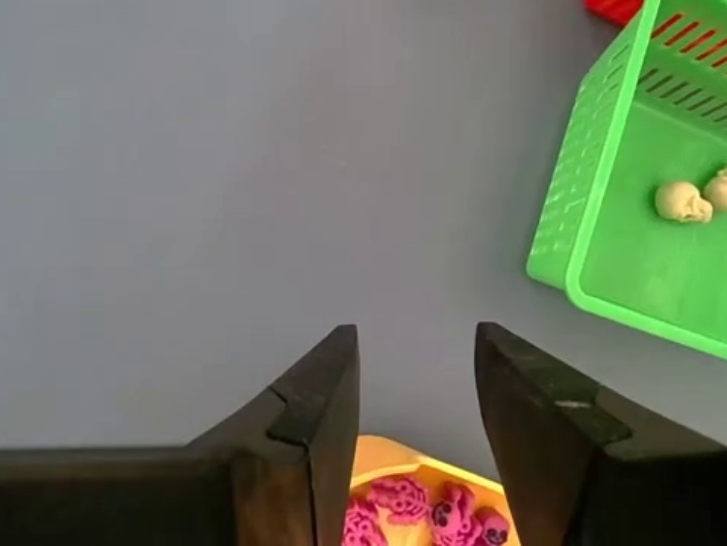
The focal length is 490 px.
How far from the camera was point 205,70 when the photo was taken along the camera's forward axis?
18.3 cm

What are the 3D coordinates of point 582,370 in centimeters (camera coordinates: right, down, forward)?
(9.3, 4.2, 20.8)

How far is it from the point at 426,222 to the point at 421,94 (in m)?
0.05

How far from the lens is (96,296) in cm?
17.8

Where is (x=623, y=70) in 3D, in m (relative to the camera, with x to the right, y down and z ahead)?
(0.082, -0.064, 0.154)

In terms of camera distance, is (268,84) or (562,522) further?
(268,84)

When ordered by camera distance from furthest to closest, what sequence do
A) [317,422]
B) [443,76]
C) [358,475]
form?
1. [443,76]
2. [358,475]
3. [317,422]

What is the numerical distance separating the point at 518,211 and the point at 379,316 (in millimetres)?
72

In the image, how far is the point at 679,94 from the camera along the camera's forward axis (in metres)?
0.20

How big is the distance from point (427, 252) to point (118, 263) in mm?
116

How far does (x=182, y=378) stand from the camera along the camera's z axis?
18.2 centimetres

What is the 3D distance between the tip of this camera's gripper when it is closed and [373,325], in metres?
0.09

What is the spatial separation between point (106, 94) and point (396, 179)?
0.363 ft

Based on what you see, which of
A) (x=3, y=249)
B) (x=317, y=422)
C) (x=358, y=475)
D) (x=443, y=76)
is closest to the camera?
(x=317, y=422)

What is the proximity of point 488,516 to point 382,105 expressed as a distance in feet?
0.54

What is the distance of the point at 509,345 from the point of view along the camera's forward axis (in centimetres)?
9.3

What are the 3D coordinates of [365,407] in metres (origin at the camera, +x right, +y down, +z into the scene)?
(0.001, 0.053, 0.193)

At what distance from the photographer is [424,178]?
7.76 inches

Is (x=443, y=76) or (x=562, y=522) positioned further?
(x=443, y=76)

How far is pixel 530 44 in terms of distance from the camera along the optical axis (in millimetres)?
204

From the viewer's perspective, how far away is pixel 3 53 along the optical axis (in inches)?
6.79

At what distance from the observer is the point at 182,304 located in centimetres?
18.2

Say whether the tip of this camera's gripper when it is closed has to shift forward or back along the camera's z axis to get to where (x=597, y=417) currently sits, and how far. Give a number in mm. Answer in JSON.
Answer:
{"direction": "back", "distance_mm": 44}

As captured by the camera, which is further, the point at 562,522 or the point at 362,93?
the point at 362,93

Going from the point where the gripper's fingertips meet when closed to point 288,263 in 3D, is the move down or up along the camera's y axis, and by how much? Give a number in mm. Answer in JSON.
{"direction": "up", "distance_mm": 23}

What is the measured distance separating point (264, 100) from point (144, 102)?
43 millimetres

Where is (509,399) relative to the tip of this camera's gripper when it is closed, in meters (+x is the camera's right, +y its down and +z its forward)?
(0.014, 0.003, -0.024)
